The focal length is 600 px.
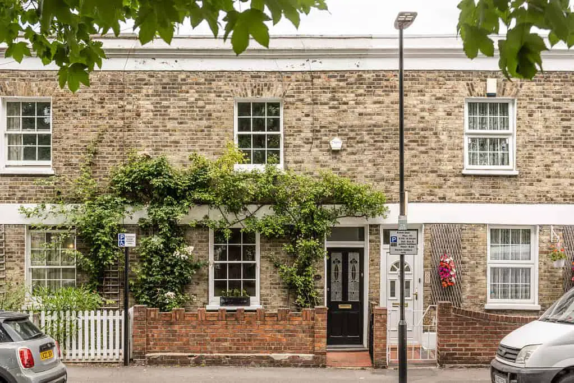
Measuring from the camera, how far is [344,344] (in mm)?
13516

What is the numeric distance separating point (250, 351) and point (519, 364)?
523 cm

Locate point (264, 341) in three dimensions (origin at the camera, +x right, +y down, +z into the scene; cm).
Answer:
(-45, 298, 1186)

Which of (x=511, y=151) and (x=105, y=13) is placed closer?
(x=105, y=13)

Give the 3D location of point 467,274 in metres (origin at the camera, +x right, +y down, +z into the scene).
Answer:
(4.06, 1.87, 13.45)

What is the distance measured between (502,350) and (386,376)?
8.88 feet

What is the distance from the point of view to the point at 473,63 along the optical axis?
13586 millimetres

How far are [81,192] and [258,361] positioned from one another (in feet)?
18.0

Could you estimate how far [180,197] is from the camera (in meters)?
13.3

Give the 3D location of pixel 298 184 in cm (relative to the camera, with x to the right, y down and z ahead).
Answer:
(26, -16, 1328)

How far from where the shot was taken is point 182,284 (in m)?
13.3

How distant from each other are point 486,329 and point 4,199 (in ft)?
35.2

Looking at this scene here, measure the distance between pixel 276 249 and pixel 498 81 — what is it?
20.9 feet

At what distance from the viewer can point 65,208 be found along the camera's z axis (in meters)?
13.4

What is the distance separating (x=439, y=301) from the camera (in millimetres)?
11688

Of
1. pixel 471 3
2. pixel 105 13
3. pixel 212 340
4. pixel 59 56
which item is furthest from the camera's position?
pixel 212 340

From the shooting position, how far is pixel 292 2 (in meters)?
3.85

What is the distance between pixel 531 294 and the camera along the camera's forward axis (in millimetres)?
13531

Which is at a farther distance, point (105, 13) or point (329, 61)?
point (329, 61)

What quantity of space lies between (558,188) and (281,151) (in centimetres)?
637

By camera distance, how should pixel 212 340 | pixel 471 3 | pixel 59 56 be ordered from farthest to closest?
pixel 212 340
pixel 59 56
pixel 471 3

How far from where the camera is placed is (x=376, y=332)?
11.9 metres

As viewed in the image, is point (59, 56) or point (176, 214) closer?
point (59, 56)
